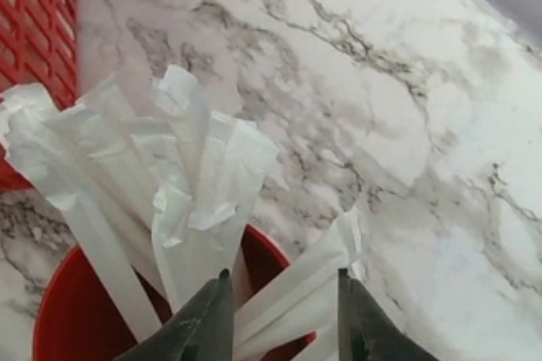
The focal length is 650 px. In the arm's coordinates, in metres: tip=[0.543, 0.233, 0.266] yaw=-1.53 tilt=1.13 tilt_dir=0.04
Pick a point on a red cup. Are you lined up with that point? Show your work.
Red cup: at (81, 330)
Going straight down, the gripper lands at: (293, 326)
Error right in the image: about -0.089 m
Error up in the image: about 0.003 m
Image right, in the arm's axes = (cos(yaw), sin(yaw)) = (cos(-1.53), sin(-1.53)) = (0.041, -0.999)
Image up, in the arm's axes = (-sin(yaw), cos(yaw)) = (0.999, 0.041)
Move = error right * image right + error up * image up = -0.089 * (0.041, -0.999) + 0.003 * (0.999, 0.041) = (-0.001, 0.089) m
New position = tip + move = (0.543, 0.233) + (-0.001, 0.089) = (0.542, 0.322) m
Length of the move = sqrt((-0.001)^2 + 0.089^2) = 0.089 m
Lined up (within 0.02 m)? 0.089 >= 0.02, so no
